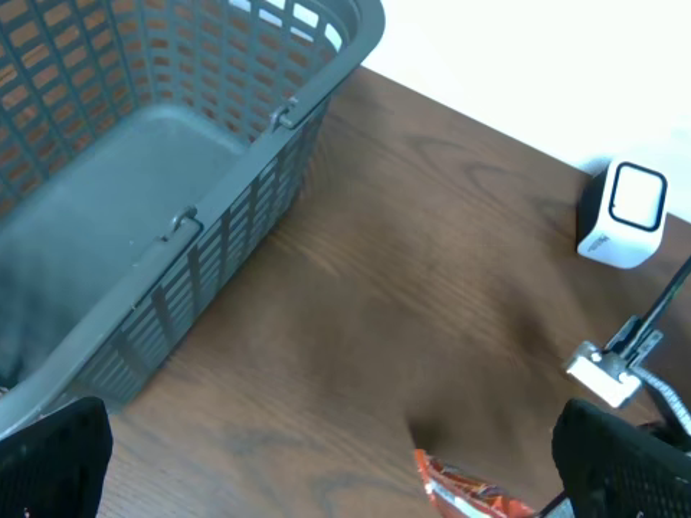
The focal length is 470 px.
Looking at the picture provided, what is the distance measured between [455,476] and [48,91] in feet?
1.669

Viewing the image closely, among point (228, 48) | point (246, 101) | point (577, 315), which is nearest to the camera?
point (228, 48)

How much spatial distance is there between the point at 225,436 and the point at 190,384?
63mm

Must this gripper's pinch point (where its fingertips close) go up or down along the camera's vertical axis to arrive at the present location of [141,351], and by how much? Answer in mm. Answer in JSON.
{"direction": "down", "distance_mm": 36}

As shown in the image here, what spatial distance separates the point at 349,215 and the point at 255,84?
0.644 ft

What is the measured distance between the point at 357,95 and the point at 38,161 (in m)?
0.431

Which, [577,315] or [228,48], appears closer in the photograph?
[228,48]

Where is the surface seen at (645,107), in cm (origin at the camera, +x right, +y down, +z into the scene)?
(38.5, -19.5, 60.9)

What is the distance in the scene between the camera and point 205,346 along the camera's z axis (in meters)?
0.490

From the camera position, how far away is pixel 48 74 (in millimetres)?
434

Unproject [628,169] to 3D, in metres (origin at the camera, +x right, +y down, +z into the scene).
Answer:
(0.366, -0.117, 0.614)

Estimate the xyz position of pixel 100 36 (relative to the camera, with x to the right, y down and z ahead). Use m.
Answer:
(-0.250, -0.226, 0.463)

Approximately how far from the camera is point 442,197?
25.31 inches

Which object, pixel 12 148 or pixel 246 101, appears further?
pixel 246 101

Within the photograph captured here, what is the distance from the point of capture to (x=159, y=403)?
0.455 meters

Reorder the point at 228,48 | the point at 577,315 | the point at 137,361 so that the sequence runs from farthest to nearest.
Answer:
the point at 577,315, the point at 228,48, the point at 137,361

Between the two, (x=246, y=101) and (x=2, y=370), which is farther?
(x=246, y=101)

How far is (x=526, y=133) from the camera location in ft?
2.329

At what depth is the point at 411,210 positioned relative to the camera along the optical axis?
0.622m

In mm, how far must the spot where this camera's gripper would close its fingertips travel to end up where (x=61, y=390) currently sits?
160

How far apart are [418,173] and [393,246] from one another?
12.7 centimetres

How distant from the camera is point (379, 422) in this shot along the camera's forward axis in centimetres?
49.4

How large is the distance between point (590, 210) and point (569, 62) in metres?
0.194

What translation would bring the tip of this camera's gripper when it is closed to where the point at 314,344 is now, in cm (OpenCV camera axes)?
(-3.0, 6.1, 42.1)

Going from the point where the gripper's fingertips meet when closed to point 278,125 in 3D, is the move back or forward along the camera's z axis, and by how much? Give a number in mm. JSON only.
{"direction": "forward", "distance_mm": 197}

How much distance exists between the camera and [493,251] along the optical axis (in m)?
0.620

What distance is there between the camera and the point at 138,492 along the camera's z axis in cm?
41.7
